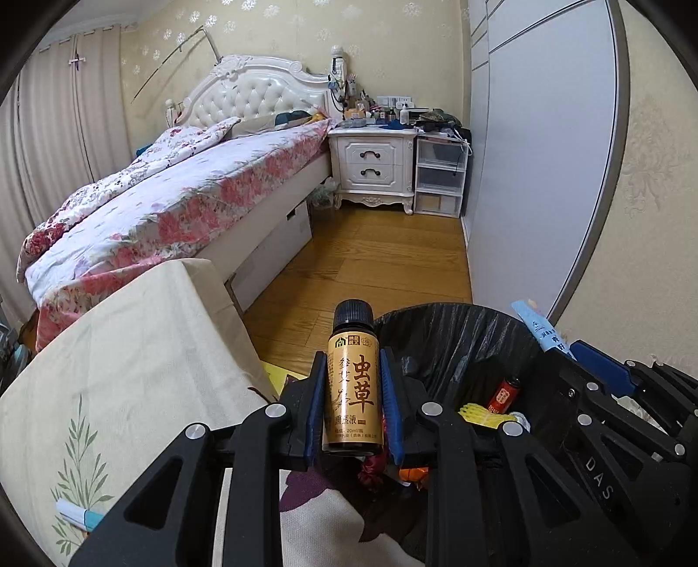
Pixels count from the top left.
What's the grasp width for the small brown bottle?
2.0 centimetres
Please tell me the depth of the black cap at (352, 309) as seen from the camera.
12.7 centimetres
